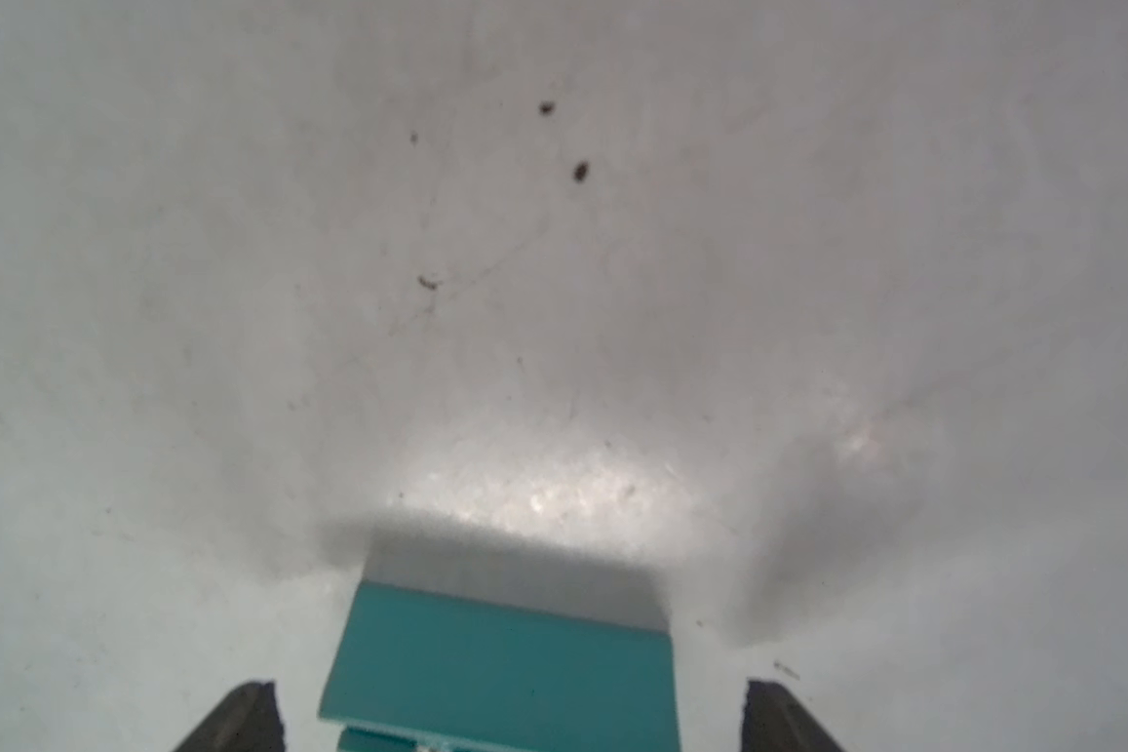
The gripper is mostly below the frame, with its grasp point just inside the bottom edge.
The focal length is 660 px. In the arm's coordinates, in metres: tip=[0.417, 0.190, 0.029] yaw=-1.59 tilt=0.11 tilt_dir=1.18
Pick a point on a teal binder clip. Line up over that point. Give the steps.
Teal binder clip: at (491, 696)
Spot straight below the gripper: (516, 720)
Gap right in the image ≈ -0.004 m
Gap up in the image ≈ 0.002 m
Image right, in the arm's axes = (cos(yaw), sin(yaw)) = (cos(-1.59), sin(-1.59)) = (-0.019, -1.000)
Image up, in the arm's axes = (-sin(yaw), cos(yaw)) = (1.000, -0.019)
Move = gap right * image right + gap up * image up = -0.004 * (-0.019, -1.000) + 0.002 * (1.000, -0.019) = (0.002, 0.004) m
Target = tip + move = (0.417, 0.190) + (0.002, 0.004) = (0.419, 0.194) m
Distance to move = sqrt(0.002^2 + 0.004^2) = 0.004 m
Lined up already (within 0.02 m)? 0.004 < 0.02, so yes
